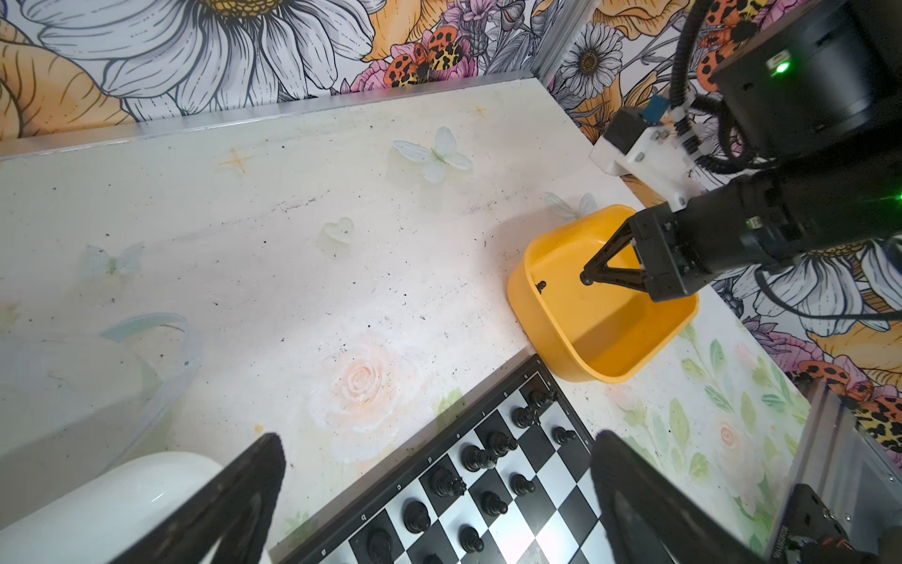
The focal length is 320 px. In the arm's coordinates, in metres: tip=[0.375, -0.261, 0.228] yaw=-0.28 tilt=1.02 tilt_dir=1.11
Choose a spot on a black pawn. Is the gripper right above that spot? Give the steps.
Black pawn: pixel (471, 543)
Going straight down, the gripper lands at: (363, 465)
Error right in the picture ≈ 0.087 m
Error up in the picture ≈ -0.050 m
Picture right, in the arm's axes = (cos(yaw), sin(yaw)) = (cos(-0.28), sin(-0.28)) = (0.961, -0.276)
Picture up, in the arm's axes = (-sin(yaw), cos(yaw)) = (0.276, 0.961)
Move = error right * picture right + error up * picture up = 0.087 * (0.961, -0.276) + (-0.050) * (0.276, 0.961) = (0.070, -0.072) m
New position = tip + move = (0.375, -0.261) + (0.070, -0.072) = (0.445, -0.333) m
Distance to move = sqrt(0.070^2 + (-0.072)^2) = 0.100 m
Lined up (within 0.02 m)? 0.100 >= 0.02, so no
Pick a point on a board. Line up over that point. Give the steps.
Board: pixel (546, 529)
Going straight down, the gripper lands at: (363, 465)
Error right in the picture ≈ 0.163 m
Error up in the picture ≈ -0.047 m
Picture right, in the arm's axes = (cos(yaw), sin(yaw)) = (cos(-0.28), sin(-0.28)) = (0.961, -0.276)
Picture up, in the arm's axes = (-sin(yaw), cos(yaw)) = (0.276, 0.961)
Move = error right * picture right + error up * picture up = 0.163 * (0.961, -0.276) + (-0.047) * (0.276, 0.961) = (0.144, -0.090) m
New position = tip + move = (0.375, -0.261) + (0.144, -0.090) = (0.519, -0.351) m
Distance to move = sqrt(0.144^2 + (-0.090)^2) = 0.170 m
Lined up already (within 0.02 m)? 0.170 >= 0.02, so no
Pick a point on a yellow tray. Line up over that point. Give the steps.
Yellow tray: pixel (596, 330)
Going straight down, the gripper lands at: (363, 465)
Error right in the picture ≈ 0.283 m
Error up in the picture ≈ 0.143 m
Picture right, in the arm's axes = (cos(yaw), sin(yaw)) = (cos(-0.28), sin(-0.28)) = (0.961, -0.276)
Picture up, in the arm's axes = (-sin(yaw), cos(yaw)) = (0.276, 0.961)
Move = error right * picture right + error up * picture up = 0.283 * (0.961, -0.276) + 0.143 * (0.276, 0.961) = (0.311, 0.059) m
New position = tip + move = (0.375, -0.261) + (0.311, 0.059) = (0.686, -0.202) m
Distance to move = sqrt(0.311^2 + 0.059^2) = 0.317 m
Lined up already (within 0.02 m)? 0.317 >= 0.02, so no
